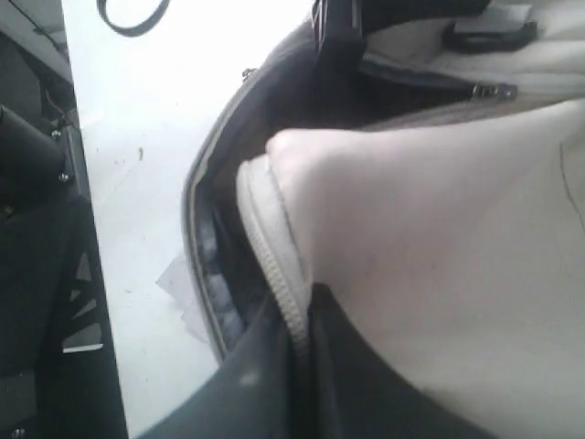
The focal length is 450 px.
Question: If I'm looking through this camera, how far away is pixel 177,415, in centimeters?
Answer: Approximately 6.6 centimeters.

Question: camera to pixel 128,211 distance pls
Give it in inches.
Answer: I'd say 17.8 inches.

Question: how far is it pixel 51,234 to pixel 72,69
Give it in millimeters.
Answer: Approximately 261 millimeters.

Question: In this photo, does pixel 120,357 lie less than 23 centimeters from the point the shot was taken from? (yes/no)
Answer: no

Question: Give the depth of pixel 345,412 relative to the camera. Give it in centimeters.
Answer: It's about 6.4 centimeters away.

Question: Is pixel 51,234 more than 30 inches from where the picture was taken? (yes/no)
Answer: no

